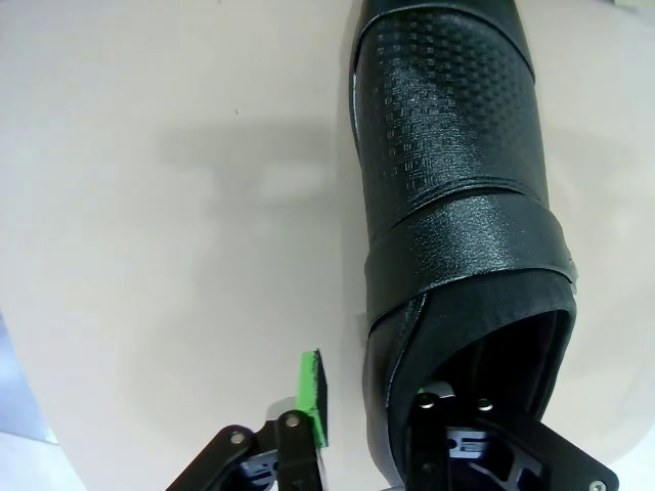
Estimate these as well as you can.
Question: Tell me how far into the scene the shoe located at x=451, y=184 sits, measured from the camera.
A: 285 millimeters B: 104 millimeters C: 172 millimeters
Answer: B

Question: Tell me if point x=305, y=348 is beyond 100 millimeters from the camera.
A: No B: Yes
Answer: B

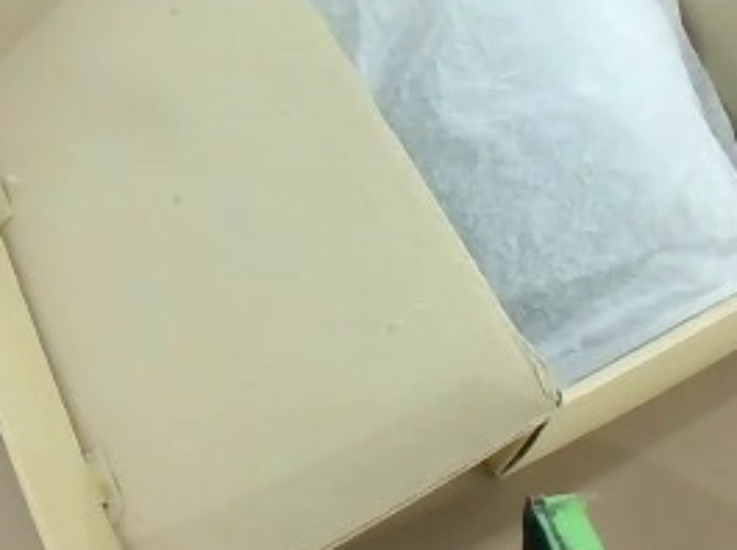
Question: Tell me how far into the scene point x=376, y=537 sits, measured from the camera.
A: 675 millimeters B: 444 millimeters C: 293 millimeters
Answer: B

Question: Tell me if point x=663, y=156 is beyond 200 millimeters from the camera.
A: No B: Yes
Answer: B

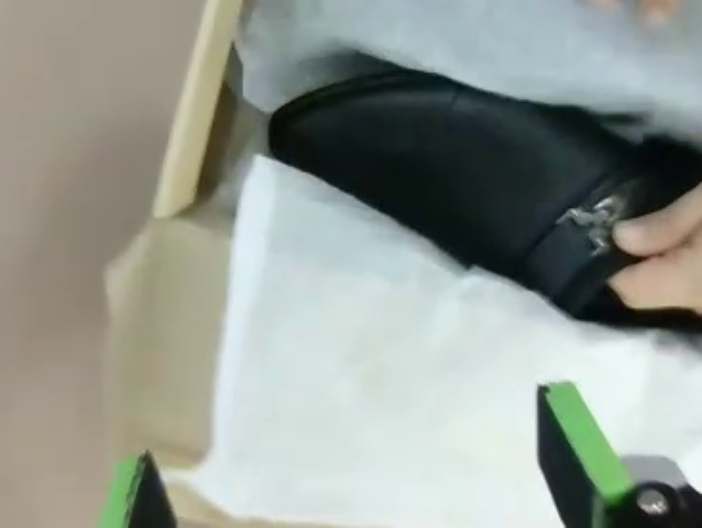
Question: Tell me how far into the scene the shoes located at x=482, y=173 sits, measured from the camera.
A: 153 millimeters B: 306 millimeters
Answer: B

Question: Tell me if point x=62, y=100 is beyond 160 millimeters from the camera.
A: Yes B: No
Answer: A

